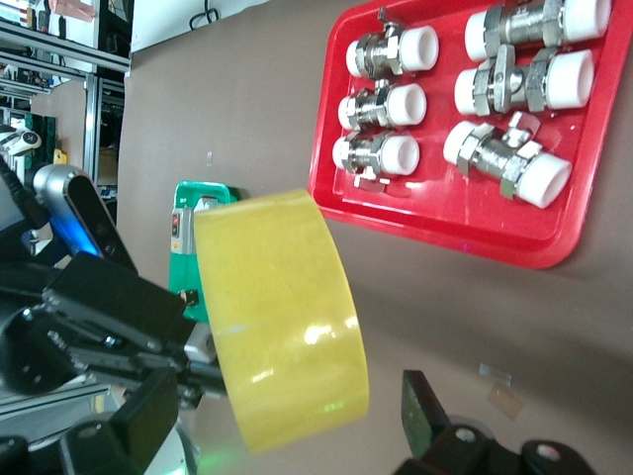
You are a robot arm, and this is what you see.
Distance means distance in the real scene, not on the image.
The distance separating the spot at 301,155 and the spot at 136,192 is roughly 0.787m.
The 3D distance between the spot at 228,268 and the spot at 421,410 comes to 0.075m.
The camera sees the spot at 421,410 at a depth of 0.119m.
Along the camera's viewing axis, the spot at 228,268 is 0.121m out.
